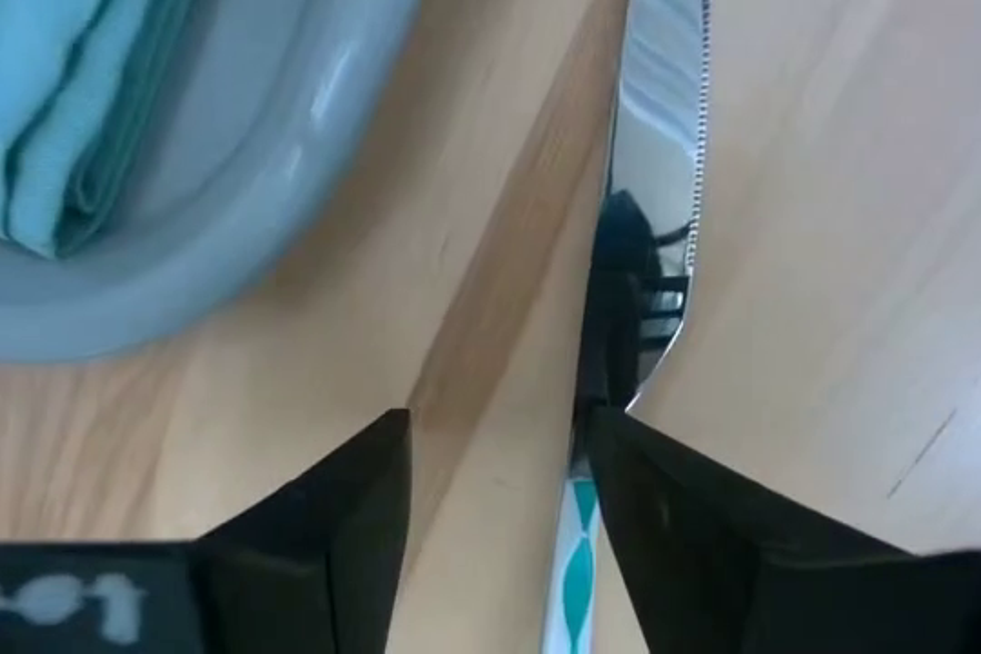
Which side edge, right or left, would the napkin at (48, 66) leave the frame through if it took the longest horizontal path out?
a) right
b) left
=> a
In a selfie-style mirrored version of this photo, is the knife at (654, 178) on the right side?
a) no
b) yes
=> a
